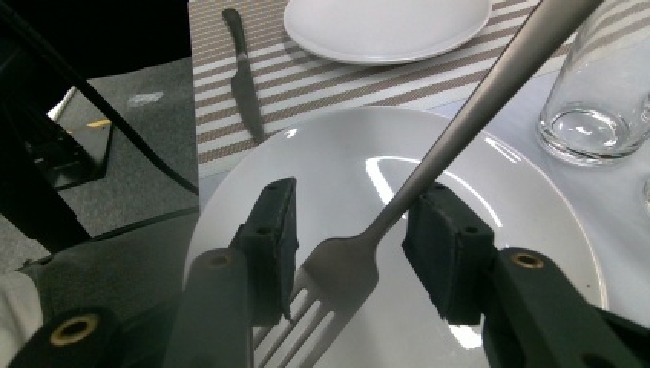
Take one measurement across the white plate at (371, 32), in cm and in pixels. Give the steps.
Physical size ≈ 17.2 cm
Opposite edges: (287, 32), (477, 32)
Size in pixels = 477 - 287 = 190 px
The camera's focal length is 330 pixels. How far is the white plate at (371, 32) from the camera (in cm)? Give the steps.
Depth = focal length × physical size / size in pixels = 330 × 17.2 / 190 = 29.9 cm
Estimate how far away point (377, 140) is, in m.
0.224
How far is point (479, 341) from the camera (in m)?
0.147
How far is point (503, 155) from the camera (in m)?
0.194
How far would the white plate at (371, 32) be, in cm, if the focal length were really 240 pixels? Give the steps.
Depth = focal length × physical size / size in pixels = 240 × 17.2 / 190 = 21.7 cm
